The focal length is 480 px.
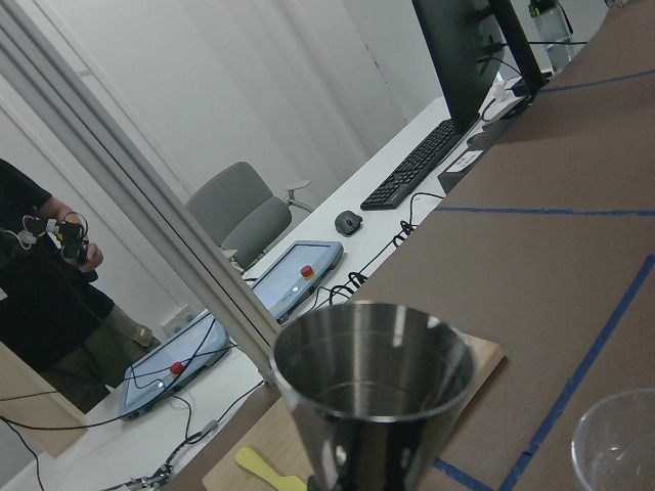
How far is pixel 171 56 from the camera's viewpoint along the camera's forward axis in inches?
96.76

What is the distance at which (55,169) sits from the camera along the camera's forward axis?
2.261 metres

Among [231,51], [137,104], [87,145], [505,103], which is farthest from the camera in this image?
[231,51]

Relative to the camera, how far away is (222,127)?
2.636 metres

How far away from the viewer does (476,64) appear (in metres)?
1.080

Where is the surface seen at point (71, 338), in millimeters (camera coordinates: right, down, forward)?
(-776, 272, 1437)

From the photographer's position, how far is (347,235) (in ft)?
4.132

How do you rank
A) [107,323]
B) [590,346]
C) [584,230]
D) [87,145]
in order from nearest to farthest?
[590,346] < [87,145] < [584,230] < [107,323]

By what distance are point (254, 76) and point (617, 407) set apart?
274.6 centimetres

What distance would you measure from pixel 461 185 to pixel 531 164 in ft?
0.429

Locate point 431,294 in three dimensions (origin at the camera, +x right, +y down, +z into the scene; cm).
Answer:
(14.9, 6.6, 68.7)

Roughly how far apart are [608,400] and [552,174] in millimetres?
621

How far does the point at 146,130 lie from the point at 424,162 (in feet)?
5.461

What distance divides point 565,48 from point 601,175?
0.620 metres

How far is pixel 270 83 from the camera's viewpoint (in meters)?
2.748

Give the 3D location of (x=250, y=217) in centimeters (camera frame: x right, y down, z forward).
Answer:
(-38.7, -15.3, 236.5)

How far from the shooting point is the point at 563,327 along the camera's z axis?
0.516m

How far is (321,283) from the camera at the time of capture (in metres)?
1.116

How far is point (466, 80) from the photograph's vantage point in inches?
40.44

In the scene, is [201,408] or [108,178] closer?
[108,178]

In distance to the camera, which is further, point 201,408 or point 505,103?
point 505,103

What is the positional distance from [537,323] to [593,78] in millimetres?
671

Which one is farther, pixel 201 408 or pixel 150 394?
pixel 150 394
